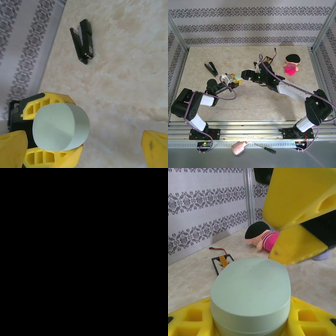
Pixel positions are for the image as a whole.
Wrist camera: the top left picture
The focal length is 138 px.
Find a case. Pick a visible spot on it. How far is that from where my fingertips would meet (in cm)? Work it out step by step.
Where the fingertips would meet: pixel (84, 137), depth ≈ 9.3 cm
Case: pixel (61, 126), depth ≈ 11.1 cm
Ahead = object depth − fingertip depth = 11.1 − 9.3 = 1.8 cm
Right of the fingertips ≈ -1.9 cm
Down from the fingertips ≈ -0.2 cm
Distance = √(ahead² + right² + down²) = √(1.8² + (-1.9)² + (-0.2)²) = 2.6 cm
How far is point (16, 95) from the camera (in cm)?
61.4
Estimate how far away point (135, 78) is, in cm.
28.4
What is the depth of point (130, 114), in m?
0.272
